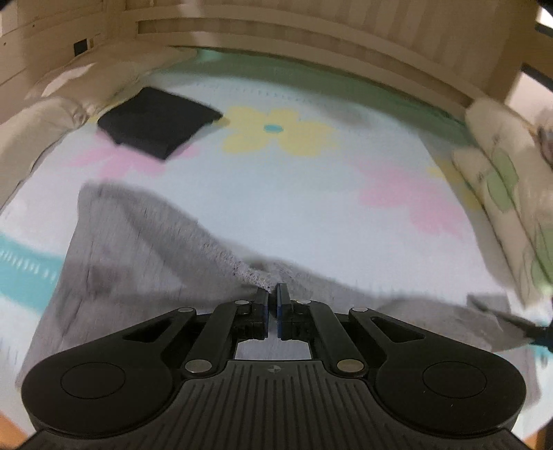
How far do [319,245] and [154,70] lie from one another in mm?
946

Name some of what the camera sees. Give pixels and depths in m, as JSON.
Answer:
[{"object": "folded black garment", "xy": [156, 121], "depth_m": 0.499}, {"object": "flowered bedspread", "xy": [294, 208], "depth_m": 0.445}]

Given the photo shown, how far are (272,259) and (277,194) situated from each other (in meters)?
0.14

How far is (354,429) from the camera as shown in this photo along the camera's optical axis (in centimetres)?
4.1

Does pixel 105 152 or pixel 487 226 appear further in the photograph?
pixel 487 226

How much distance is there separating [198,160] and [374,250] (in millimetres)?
374

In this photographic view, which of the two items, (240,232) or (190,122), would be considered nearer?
(240,232)

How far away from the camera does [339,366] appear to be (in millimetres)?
62

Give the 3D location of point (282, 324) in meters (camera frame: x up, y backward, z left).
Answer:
(-0.037, -0.107, -0.001)

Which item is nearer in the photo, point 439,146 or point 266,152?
point 266,152

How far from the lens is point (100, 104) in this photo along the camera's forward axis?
57.8 cm

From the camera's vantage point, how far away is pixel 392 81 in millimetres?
960

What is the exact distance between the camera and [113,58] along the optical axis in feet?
2.17

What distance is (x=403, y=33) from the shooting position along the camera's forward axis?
81.4cm

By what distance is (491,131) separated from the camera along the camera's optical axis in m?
0.52

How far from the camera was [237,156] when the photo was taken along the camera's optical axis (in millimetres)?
511

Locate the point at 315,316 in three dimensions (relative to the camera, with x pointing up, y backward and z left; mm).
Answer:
(-30, -94, -13)

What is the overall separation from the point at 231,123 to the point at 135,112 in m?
0.25
